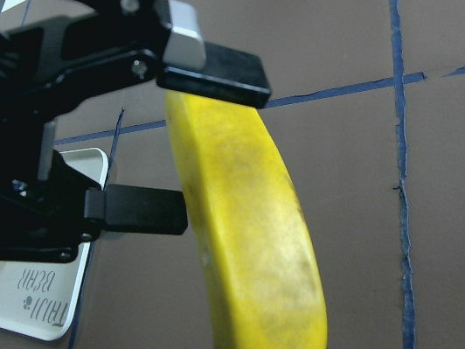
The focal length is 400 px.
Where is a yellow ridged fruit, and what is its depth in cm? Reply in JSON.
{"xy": [254, 243], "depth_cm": 13.1}
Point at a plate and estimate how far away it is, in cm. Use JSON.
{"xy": [27, 298], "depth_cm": 58.1}
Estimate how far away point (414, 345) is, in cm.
31.9
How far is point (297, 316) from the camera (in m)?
0.123
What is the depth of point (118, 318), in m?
0.484
